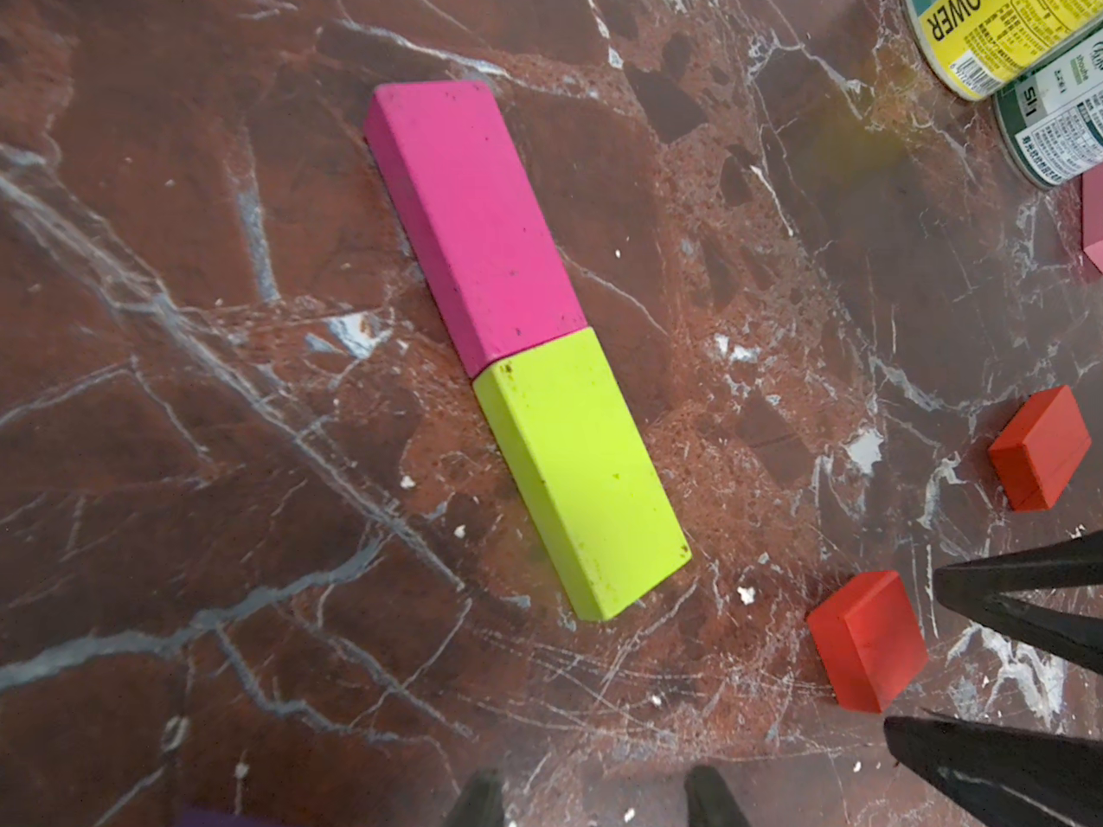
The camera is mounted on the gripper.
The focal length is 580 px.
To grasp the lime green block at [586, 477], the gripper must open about 3.1 cm.
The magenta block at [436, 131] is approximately 3.1 cm in width.
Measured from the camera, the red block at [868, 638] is 17.3 cm away.
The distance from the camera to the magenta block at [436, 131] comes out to 12.9 cm.
